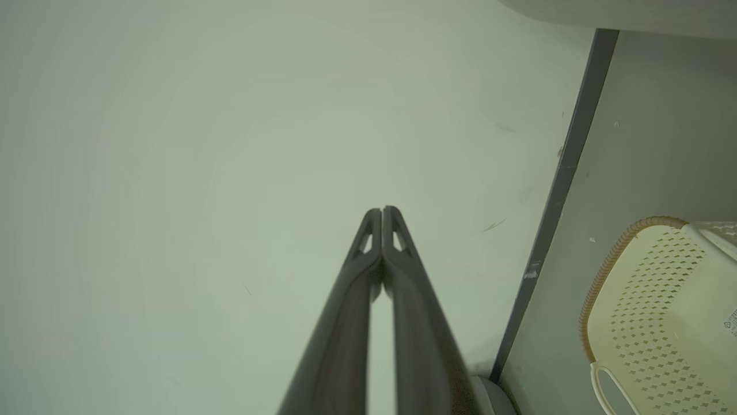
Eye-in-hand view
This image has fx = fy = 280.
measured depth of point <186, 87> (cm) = 43.5
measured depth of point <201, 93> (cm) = 44.3
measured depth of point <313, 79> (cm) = 45.6
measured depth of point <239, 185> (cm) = 54.8
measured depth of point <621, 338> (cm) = 43.1
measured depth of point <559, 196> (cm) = 64.7
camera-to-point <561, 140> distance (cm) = 56.9
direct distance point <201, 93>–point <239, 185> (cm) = 17.5
